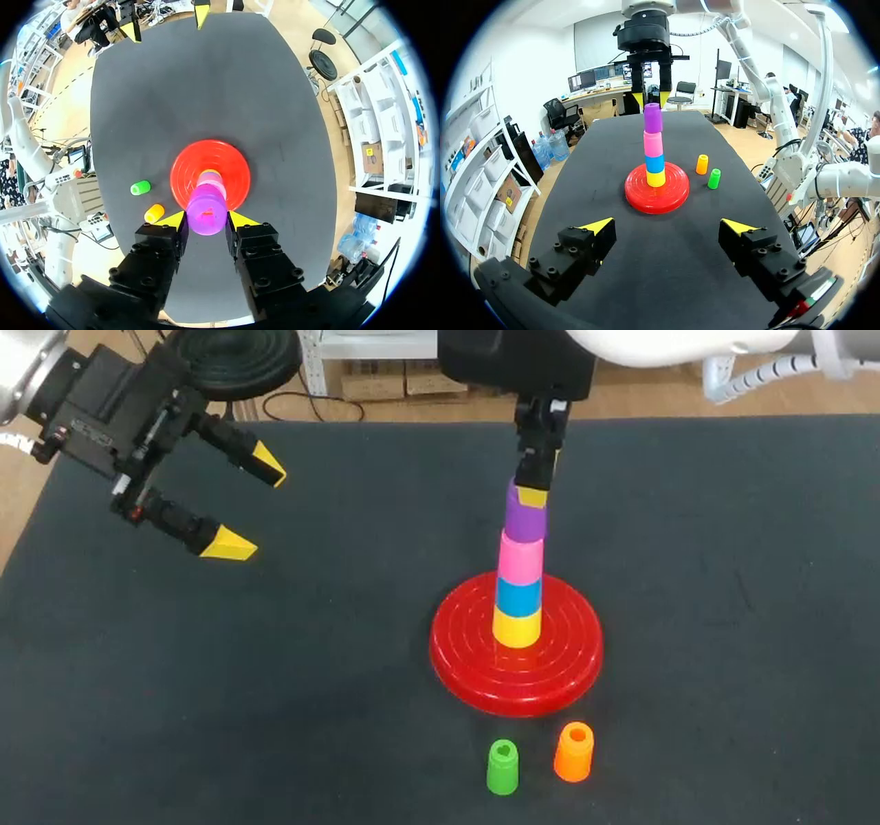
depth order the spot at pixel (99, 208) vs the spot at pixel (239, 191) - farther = The spot at pixel (99, 208)
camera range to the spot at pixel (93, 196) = 46.1 cm
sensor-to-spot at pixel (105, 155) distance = 32.0 cm
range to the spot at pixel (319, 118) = 31.7 cm
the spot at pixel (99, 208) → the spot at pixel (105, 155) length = 33.8 cm
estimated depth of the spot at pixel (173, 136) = 32.0 cm
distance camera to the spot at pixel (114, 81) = 32.3 cm
